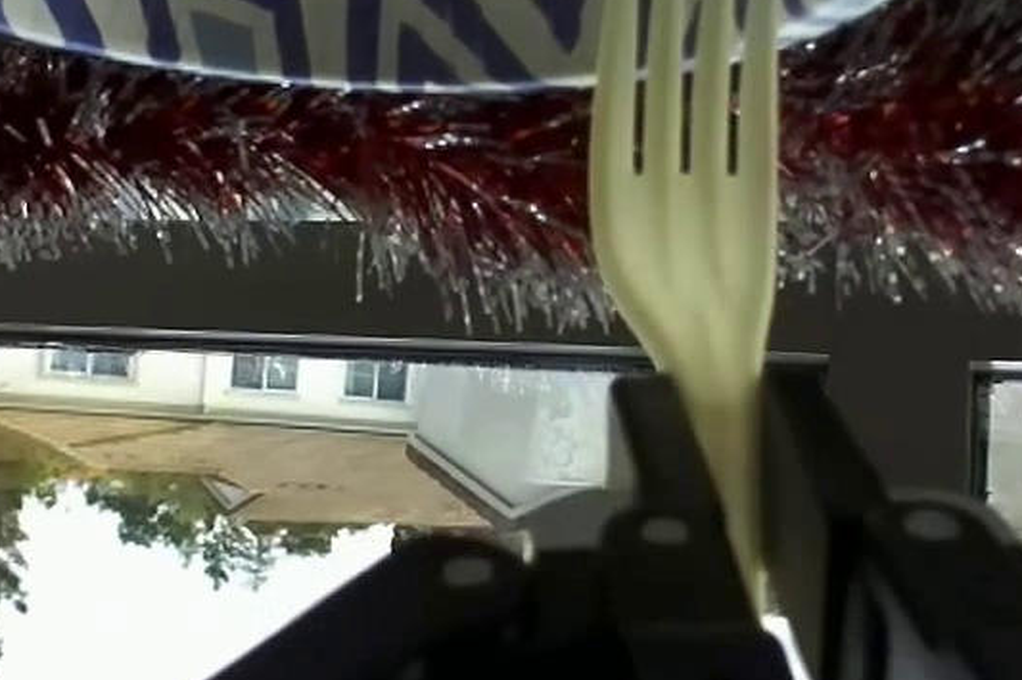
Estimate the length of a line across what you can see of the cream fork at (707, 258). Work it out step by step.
Actual size ≈ 2.2 cm
Opposite edges: (595, 257), (776, 259)
Size in pixels = sqrt((776 - 595)^2 + (259 - 257)^2) = 181 px
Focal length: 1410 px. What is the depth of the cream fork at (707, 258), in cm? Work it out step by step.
Distance = focal length * actual size / size in pixels = 1410 * 2.2 / 181 = 17.1 cm
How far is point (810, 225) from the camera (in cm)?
28.6
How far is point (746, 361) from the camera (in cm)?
16.7
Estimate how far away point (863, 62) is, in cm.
25.8
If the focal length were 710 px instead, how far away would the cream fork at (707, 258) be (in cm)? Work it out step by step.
Distance = focal length * actual size / size in pixels = 710 * 2.2 / 181 = 8.6 cm
